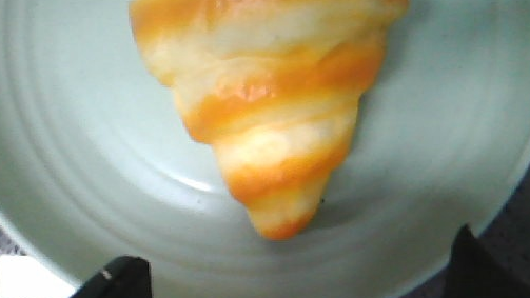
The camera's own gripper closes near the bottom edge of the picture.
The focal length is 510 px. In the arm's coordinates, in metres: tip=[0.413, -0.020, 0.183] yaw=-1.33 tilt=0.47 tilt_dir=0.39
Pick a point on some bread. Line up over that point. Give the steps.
Bread: pixel (263, 8)
Going straight down, the gripper lands at: (304, 266)
Offset right in the image: about -0.007 m
Offset up in the image: about 0.070 m
Image right, in the arm's axes = (cos(yaw), sin(yaw)) = (cos(-1.33), sin(-1.33)) = (0.238, -0.971)
Image up, in the arm's axes = (-sin(yaw), cos(yaw)) = (0.971, 0.238)
Move = offset right * image right + offset up * image up = -0.007 * (0.238, -0.971) + 0.070 * (0.971, 0.238) = (0.066, 0.023) m
Goal = tip + move = (0.413, -0.020) + (0.066, 0.023) = (0.479, 0.003) m
Distance to move = sqrt(0.066^2 + 0.023^2) = 0.070 m
Lined up to begin with (within 0.02 m)? 0.070 >= 0.02, so no
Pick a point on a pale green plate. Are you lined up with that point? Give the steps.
Pale green plate: pixel (74, 150)
Going straight down, the gripper lands at: (304, 266)
Offset right in the image: about -0.076 m
Offset up in the image: about 0.040 m
Image right, in the arm's axes = (cos(yaw), sin(yaw)) = (cos(-1.33), sin(-1.33)) = (0.238, -0.971)
Image up, in the arm's axes = (-sin(yaw), cos(yaw)) = (0.971, 0.238)
Move = offset right * image right + offset up * image up = -0.076 * (0.238, -0.971) + 0.040 * (0.971, 0.238) = (0.021, 0.083) m
Goal = tip + move = (0.413, -0.020) + (0.021, 0.083) = (0.434, 0.063) m
Distance to move = sqrt(0.021^2 + 0.083^2) = 0.086 m
Lined up (within 0.02 m)? 0.086 >= 0.02, so no
